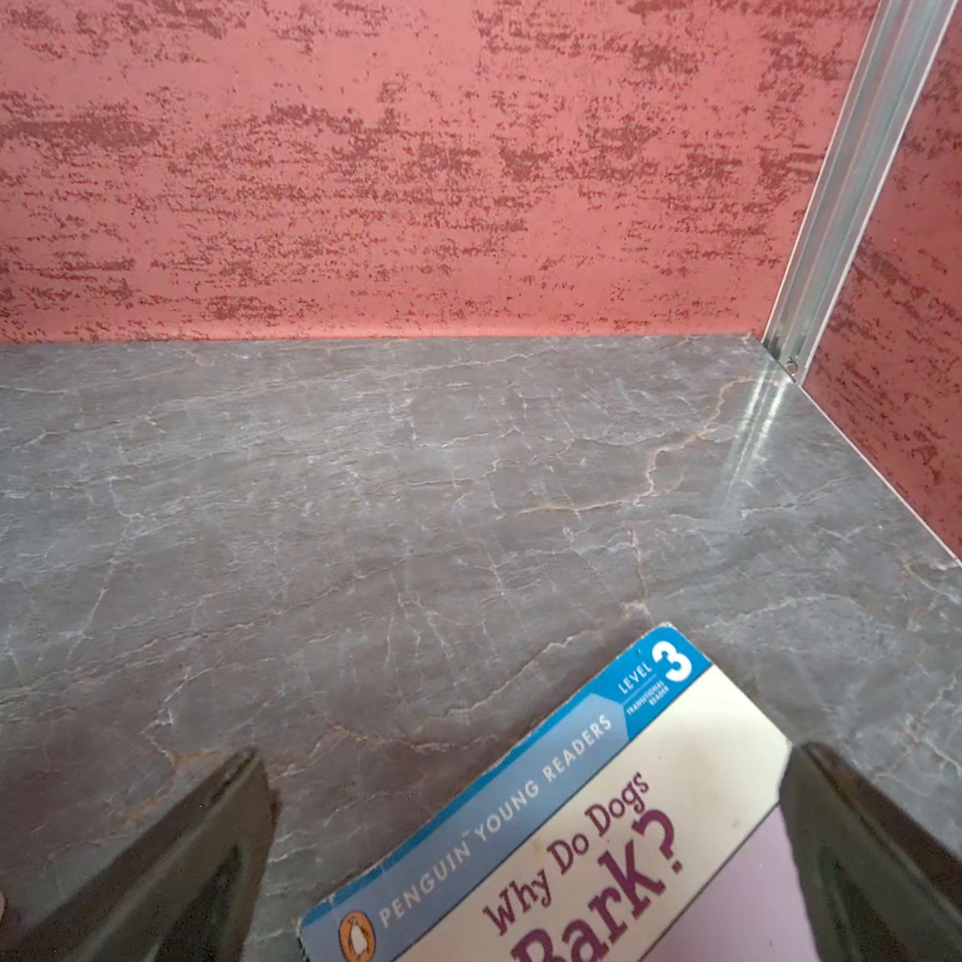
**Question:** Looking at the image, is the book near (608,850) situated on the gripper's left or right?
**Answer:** right

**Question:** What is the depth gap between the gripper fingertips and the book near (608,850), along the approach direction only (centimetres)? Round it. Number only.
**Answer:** 4

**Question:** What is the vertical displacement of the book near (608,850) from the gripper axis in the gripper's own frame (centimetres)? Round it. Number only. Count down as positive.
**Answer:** +8

